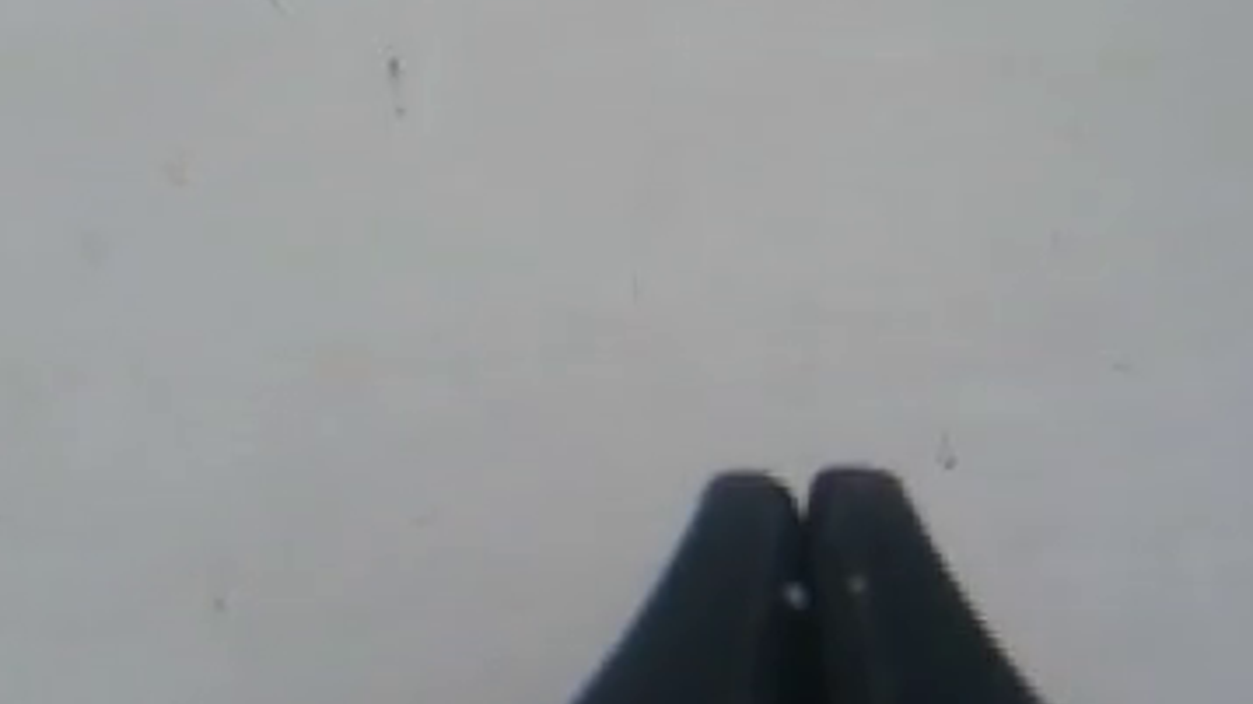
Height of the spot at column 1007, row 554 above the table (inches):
0.0
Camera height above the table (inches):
12.3
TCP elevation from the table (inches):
7.9
